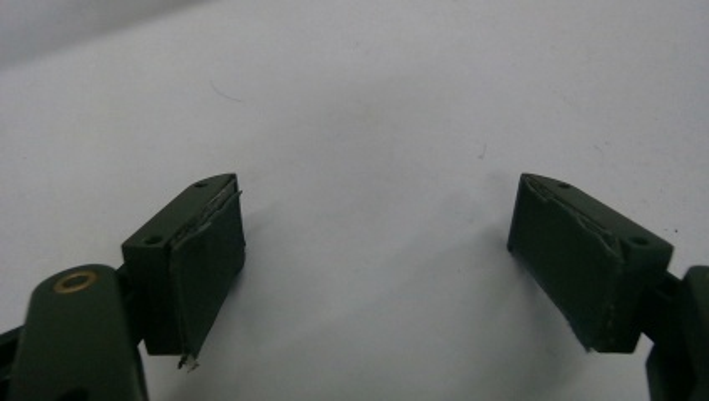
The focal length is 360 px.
distance from camera to the point at (412, 385) in meters? Number only.

0.090

Given 0.3m, is the point at (423, 62) nearer the camera than that? Return a boolean.

true

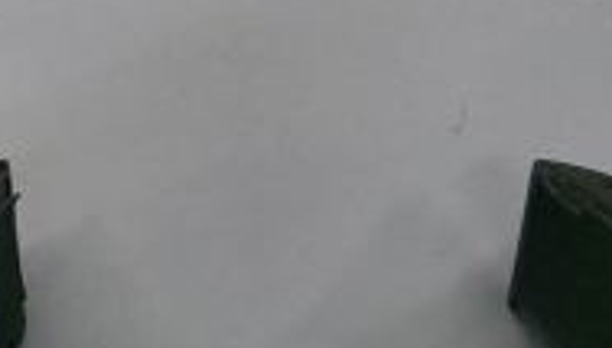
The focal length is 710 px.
distance from camera to the point at (89, 102) in meters? Number only.

0.121

Given 0.3m, is the point at (323, 1) nearer the camera than that? Return a boolean.

true

